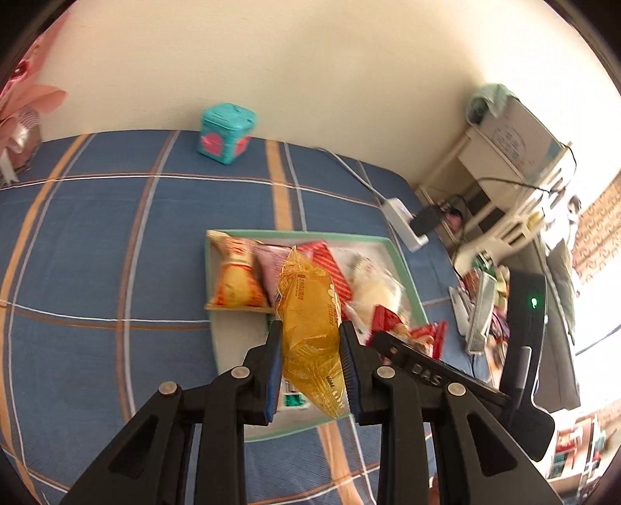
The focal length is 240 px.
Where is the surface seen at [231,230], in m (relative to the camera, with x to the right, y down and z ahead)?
(-0.093, -0.043, 0.275)

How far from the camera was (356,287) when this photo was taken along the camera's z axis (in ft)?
0.998

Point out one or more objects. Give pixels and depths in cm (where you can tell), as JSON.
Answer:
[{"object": "yellow snack packet", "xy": [310, 323], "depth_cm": 11.6}, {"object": "teal box", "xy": [226, 134], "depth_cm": 32.0}, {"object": "green-rimmed white tray", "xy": [216, 335]}, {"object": "blue plaid cloth", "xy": [96, 252]}, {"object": "red packet", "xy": [422, 335], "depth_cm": 20.3}]

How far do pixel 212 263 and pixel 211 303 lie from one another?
5.4 cm

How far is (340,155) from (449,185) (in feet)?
1.413

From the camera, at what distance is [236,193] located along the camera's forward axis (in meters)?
0.344

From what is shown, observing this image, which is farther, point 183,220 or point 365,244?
point 365,244

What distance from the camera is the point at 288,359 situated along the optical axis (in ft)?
0.366

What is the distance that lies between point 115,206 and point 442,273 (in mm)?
625

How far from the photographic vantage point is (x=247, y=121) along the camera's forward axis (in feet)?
1.090

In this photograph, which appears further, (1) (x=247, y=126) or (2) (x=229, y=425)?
(1) (x=247, y=126)

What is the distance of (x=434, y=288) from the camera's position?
0.437 m

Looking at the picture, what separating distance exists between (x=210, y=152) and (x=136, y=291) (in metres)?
0.265

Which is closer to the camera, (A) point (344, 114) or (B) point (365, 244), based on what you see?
(B) point (365, 244)

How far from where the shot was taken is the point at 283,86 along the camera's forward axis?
0.367 metres

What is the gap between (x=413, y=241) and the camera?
0.451 m

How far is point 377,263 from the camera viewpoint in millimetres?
380

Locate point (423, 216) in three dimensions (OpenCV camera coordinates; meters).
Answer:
(0.223, -0.098, 0.422)
